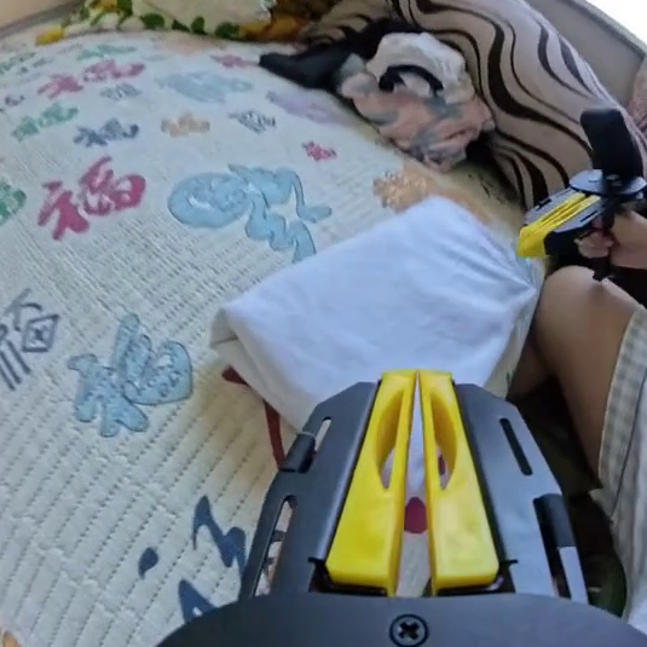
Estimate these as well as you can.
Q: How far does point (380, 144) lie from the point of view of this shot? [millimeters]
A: 489
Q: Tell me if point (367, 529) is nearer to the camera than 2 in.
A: no
